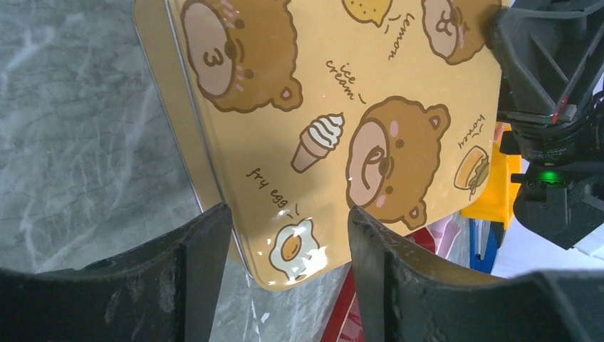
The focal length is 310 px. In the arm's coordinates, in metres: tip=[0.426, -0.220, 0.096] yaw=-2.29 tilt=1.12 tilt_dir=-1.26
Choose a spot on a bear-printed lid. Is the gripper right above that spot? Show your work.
Bear-printed lid: pixel (335, 107)
Going straight down, the gripper lands at: (278, 207)
Gap right in the image ≈ 0.019 m
Gap up in the image ≈ 0.051 m
Image right, in the arm's axes = (cos(yaw), sin(yaw)) = (cos(-2.29), sin(-2.29)) = (-0.659, -0.752)
Image up, in the arm's axes = (-sin(yaw), cos(yaw)) = (0.752, -0.659)
Move = gap right × image right + gap up × image up = 0.019 × (-0.659, -0.752) + 0.051 × (0.752, -0.659) = (0.026, -0.048) m
Goal = tip + move = (0.426, -0.220) + (0.026, -0.048) = (0.452, -0.268) m
Distance to move = √(0.026² + (-0.048)²) = 0.055 m
Lined up (within 0.02 m)? 0.055 ≥ 0.02, so no
